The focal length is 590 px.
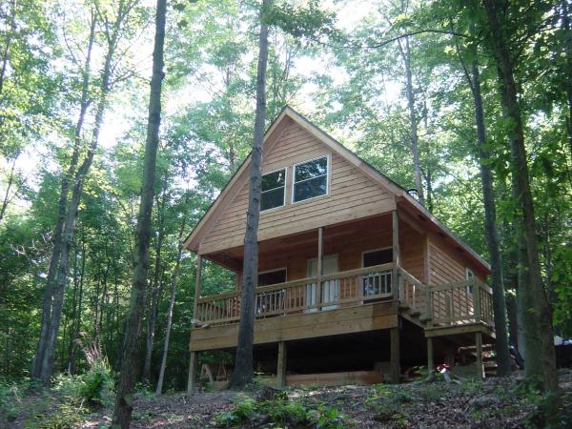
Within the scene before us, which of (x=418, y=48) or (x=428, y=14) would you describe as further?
(x=418, y=48)

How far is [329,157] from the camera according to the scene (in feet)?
54.2

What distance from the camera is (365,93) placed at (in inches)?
1068

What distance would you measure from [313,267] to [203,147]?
440 inches

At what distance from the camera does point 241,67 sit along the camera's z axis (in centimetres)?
3148

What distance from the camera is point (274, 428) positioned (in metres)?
7.76

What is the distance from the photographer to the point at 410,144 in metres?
27.0

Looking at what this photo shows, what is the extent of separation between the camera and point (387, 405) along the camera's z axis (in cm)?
811

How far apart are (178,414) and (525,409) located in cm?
555

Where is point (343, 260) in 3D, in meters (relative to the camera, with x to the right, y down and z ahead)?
(1.69, 1.36, 17.22)

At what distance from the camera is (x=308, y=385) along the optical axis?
12758 millimetres

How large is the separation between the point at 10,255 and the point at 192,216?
9.10 meters

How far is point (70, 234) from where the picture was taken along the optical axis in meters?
18.6

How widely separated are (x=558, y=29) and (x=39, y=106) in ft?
53.1

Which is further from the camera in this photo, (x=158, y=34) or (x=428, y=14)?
(x=428, y=14)

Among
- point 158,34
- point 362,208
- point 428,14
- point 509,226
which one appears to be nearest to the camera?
point 158,34

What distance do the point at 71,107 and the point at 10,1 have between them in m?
4.36

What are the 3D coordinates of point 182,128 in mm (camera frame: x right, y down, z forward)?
(-4570, -3812, 25906)

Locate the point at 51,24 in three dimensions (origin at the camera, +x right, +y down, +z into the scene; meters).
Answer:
(-7.31, -5.92, 18.25)

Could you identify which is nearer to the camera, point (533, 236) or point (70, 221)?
point (533, 236)

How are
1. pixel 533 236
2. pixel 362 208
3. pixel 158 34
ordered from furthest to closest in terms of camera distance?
pixel 362 208, pixel 158 34, pixel 533 236

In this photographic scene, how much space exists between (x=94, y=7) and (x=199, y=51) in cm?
771

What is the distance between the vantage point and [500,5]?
275 inches
